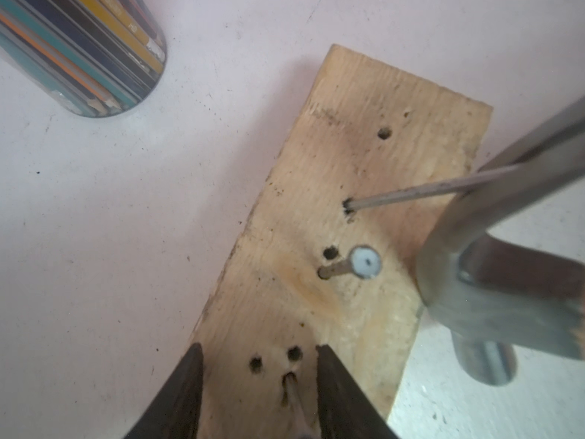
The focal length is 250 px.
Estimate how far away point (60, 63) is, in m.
0.125
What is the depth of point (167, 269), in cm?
14.5
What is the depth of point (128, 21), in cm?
13.3
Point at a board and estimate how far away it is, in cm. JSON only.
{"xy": [386, 132], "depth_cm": 11.4}
